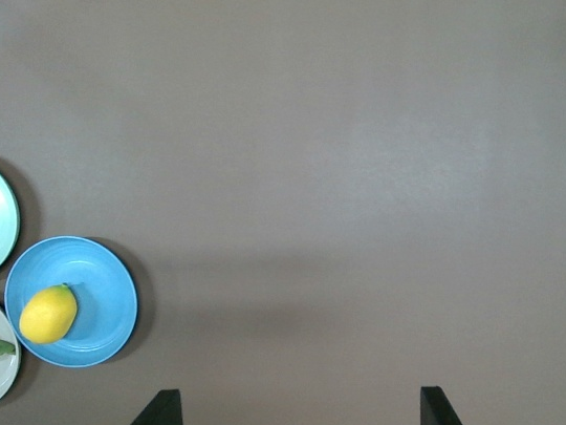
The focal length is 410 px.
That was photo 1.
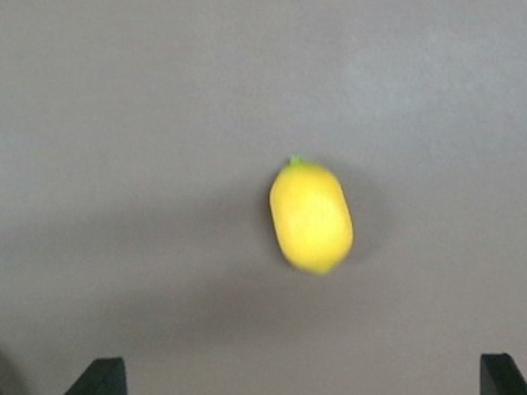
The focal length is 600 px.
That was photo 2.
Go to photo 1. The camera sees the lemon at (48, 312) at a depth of 55 centimeters.
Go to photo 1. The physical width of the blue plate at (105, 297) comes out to 19 centimeters.
